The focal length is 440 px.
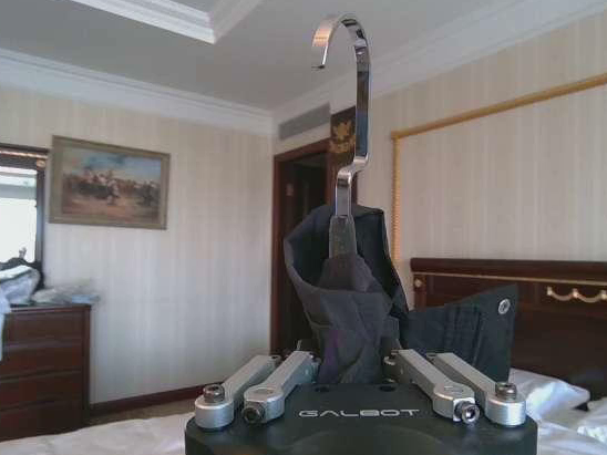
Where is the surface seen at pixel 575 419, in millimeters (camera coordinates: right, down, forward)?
(1017, 717, 1547)

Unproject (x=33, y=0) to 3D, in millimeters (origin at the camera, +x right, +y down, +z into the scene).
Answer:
(-1417, -1193, 2398)

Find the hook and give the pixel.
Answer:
[362,109]

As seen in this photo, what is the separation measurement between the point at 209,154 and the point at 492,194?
2.428m

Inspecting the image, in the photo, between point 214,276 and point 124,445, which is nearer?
point 124,445

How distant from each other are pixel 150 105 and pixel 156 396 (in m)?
2.325

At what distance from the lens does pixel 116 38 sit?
277.2 centimetres

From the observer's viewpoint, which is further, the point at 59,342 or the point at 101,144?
the point at 101,144

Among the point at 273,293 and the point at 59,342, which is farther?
the point at 273,293

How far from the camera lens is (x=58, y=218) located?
10.310 ft

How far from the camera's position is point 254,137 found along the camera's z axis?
13.347ft

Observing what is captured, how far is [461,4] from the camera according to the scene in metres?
2.320

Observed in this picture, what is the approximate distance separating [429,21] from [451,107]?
1.647ft

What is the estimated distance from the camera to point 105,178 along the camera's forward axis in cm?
333.3

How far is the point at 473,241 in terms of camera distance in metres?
2.317

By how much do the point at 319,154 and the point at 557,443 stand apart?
2.812 meters

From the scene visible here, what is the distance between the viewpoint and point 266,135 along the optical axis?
4.145 meters

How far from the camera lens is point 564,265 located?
6.116 feet
